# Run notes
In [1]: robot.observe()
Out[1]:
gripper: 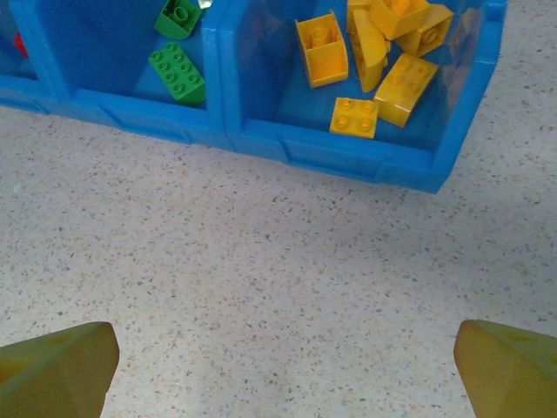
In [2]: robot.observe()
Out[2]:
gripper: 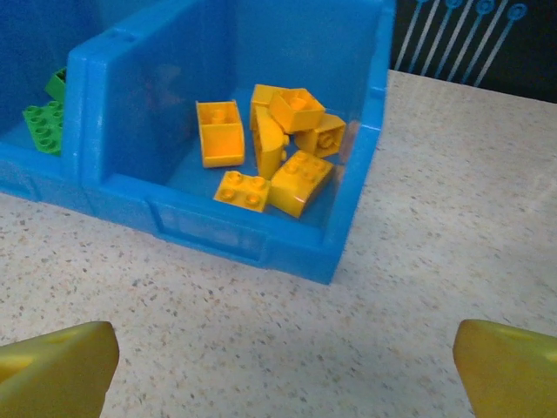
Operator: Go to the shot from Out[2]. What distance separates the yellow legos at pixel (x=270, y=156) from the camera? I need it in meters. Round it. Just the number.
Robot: 0.26
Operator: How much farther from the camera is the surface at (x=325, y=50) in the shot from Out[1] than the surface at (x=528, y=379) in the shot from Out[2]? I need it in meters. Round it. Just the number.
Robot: 0.21
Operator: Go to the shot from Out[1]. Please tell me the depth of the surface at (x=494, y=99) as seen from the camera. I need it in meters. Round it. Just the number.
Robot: 0.28
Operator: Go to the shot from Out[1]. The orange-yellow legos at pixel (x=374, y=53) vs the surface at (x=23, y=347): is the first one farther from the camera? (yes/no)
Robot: Yes.
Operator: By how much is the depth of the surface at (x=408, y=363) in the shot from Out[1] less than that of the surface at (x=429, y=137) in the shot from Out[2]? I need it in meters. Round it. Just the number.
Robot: 0.13
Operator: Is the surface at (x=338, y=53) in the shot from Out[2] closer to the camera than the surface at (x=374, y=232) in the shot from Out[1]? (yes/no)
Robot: No.
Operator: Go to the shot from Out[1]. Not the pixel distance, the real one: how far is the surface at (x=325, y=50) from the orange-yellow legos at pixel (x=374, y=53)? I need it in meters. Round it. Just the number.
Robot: 0.04
